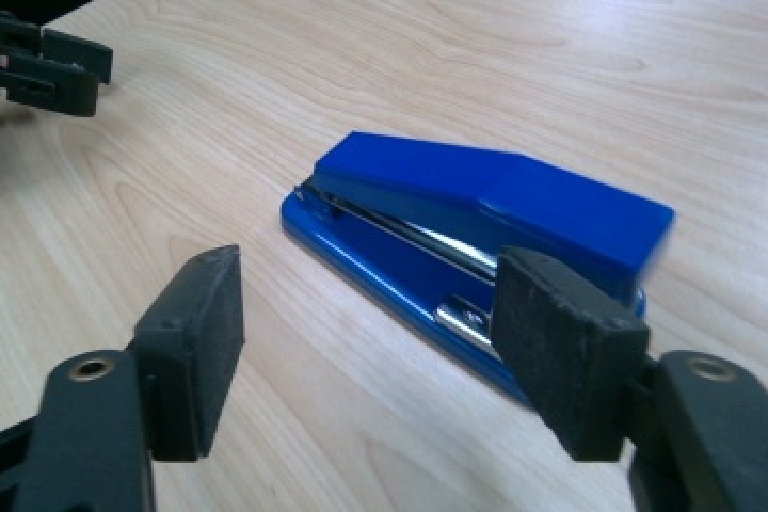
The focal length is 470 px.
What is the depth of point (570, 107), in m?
0.22
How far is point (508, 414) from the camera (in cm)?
14.0
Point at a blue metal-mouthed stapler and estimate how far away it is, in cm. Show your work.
Position in the image: (410, 208)
Opposite edges: (433, 341), (500, 152)
Size in the image = sqrt((500 - 433)^2 + (341 - 152)^2) = 201 px
True size ≈ 6.4 cm
Depth = focal length * true size / size in the image = 470 * 6.4 / 201 = 15.0 cm
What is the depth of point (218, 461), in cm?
14.7
